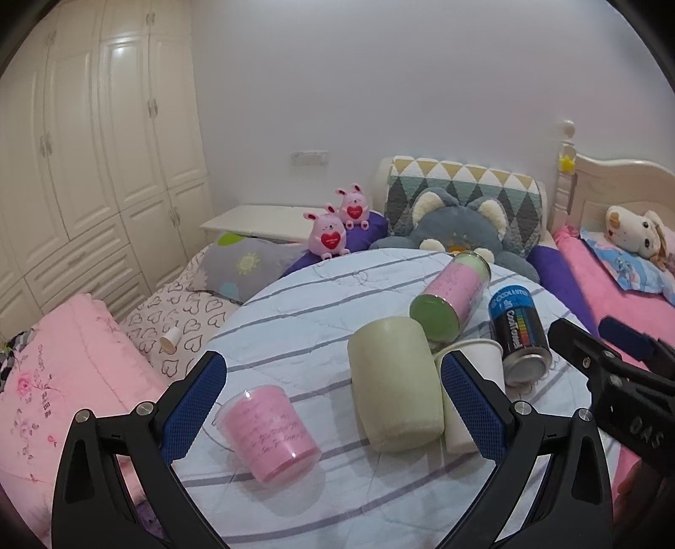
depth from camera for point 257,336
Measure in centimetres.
31.2 cm or so.
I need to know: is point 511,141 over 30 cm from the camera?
yes
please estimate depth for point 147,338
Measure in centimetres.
89.6 cm or so.
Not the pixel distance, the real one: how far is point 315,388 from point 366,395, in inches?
Somewhere around 3.0 in.
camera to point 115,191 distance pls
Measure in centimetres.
I'd say 112.3 cm.
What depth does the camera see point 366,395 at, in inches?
Depth: 7.3 in.
